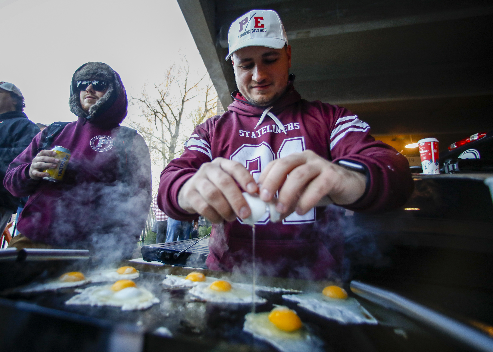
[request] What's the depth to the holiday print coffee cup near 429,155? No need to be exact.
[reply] The depth is 105 centimeters.
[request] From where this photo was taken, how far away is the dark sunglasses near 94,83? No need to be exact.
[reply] The camera is 115 centimeters from the dark sunglasses near 94,83.
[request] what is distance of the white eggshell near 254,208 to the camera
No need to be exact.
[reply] Roughly 50 centimeters from the viewpoint.
